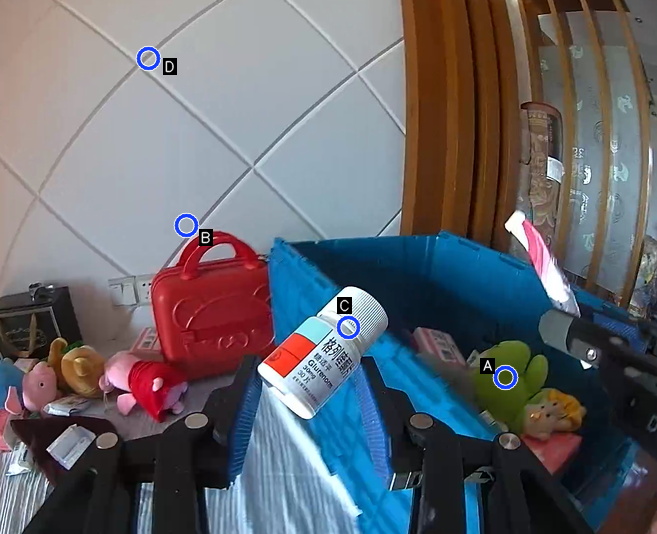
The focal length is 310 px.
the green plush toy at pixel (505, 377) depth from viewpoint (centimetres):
37.3
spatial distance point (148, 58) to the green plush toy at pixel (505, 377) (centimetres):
97.7
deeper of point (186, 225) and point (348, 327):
point (186, 225)
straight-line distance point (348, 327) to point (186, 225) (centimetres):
69.4
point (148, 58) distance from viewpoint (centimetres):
52.0
